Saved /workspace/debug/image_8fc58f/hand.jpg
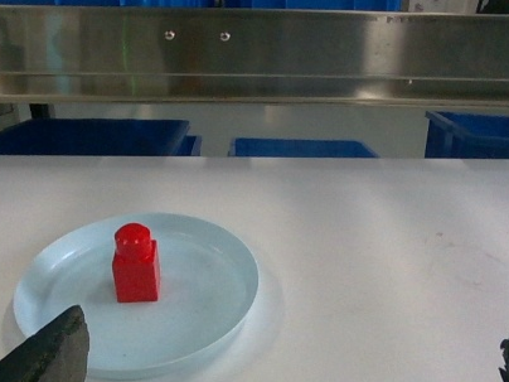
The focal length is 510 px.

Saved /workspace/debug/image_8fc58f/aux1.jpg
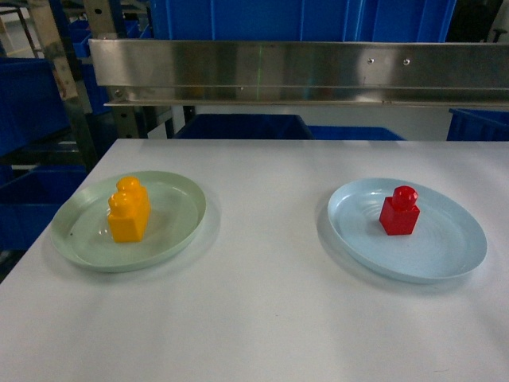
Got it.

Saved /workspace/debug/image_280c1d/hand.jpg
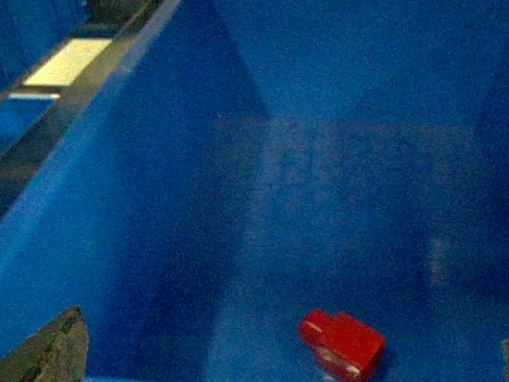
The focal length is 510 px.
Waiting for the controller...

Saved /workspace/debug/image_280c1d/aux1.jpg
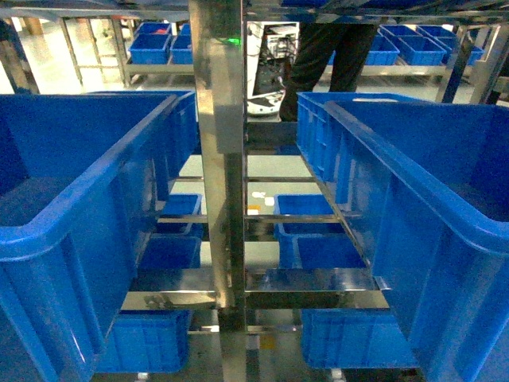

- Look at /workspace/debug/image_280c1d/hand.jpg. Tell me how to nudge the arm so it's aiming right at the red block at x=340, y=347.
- 4.7 cm to the right, 18.3 cm down.
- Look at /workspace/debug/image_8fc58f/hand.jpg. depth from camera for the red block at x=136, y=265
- 36.8 cm.
